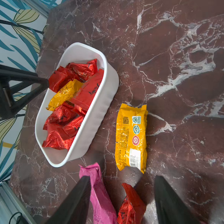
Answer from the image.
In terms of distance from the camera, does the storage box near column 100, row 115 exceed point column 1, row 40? no
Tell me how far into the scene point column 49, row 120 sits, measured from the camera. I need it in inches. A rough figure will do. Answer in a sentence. From the viewpoint of this photo, point column 49, row 120 is 13in away.
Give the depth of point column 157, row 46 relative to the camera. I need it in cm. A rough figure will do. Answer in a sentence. Point column 157, row 46 is at a depth of 24cm.
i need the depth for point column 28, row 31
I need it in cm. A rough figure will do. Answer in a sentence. The z-distance from the camera to point column 28, row 31 is 58cm.
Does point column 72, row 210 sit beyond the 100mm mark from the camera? no
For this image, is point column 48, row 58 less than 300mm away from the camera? no
